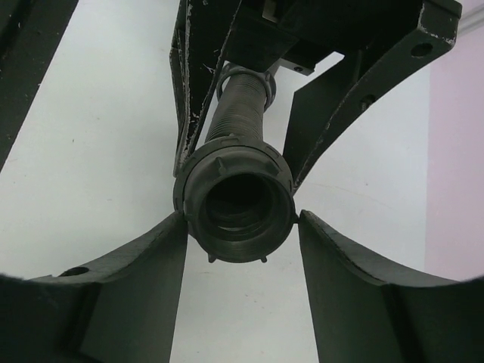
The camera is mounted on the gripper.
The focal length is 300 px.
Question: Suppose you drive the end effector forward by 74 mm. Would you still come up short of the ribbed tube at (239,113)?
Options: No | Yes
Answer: Yes

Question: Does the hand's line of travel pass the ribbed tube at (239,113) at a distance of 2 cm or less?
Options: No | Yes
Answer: Yes

